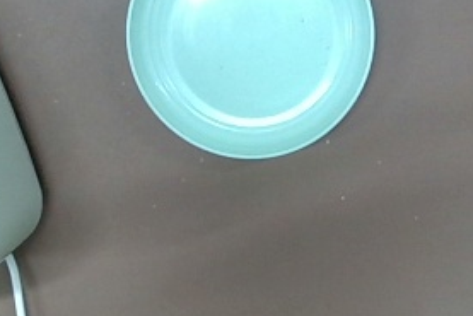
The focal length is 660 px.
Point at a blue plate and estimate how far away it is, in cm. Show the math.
Position in the image: (251, 26)
Edge pixels: (127, 34), (373, 34)
Span in the image = 373 - 127 = 246 px
Real span: about 19.8 cm
Depth = focal length * real span / span in the image = 660 * 19.8 / 246 = 53.1 cm
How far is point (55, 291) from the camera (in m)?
0.595
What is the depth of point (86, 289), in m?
0.594
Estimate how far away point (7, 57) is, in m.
0.561
